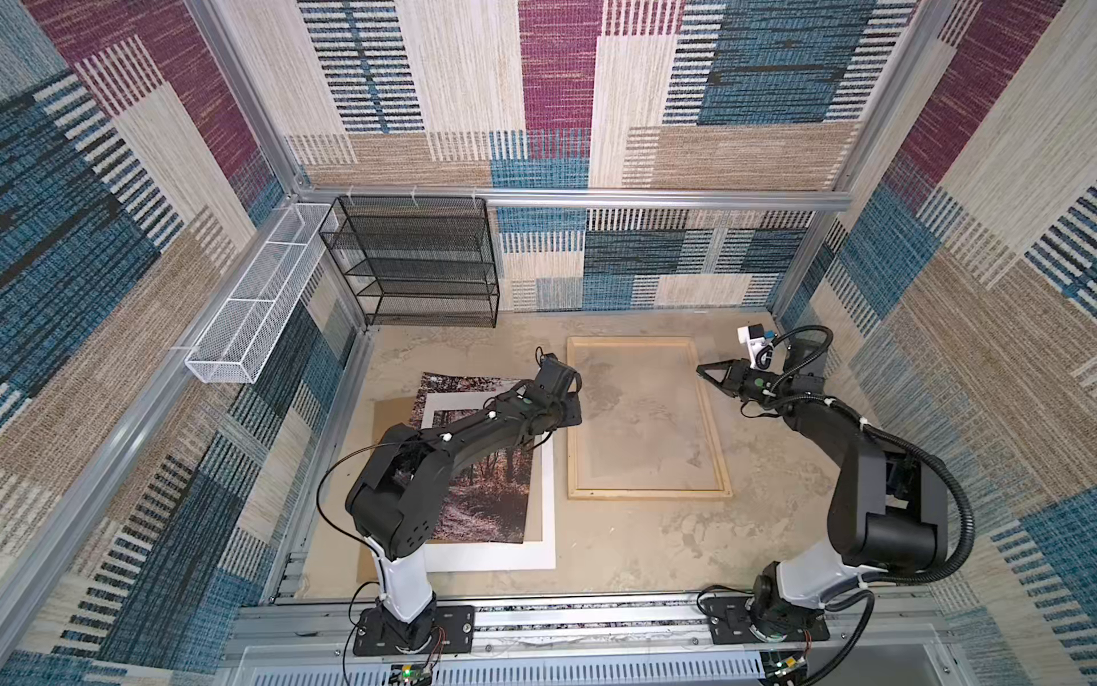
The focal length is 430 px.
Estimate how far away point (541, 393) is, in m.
0.734
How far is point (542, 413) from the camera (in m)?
0.704
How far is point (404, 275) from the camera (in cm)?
116.1
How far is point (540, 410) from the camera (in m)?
0.691
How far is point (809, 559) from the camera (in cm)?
58.9
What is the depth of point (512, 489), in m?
0.908
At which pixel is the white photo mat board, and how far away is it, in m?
(537, 550), 0.834 m
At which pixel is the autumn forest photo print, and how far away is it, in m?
(495, 509), 0.884 m
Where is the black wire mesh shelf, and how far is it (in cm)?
(411, 261), 112.7 cm
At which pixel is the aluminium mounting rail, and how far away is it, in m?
(532, 645), 0.739 m
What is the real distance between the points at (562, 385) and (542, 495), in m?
0.284
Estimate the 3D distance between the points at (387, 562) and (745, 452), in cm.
76.8
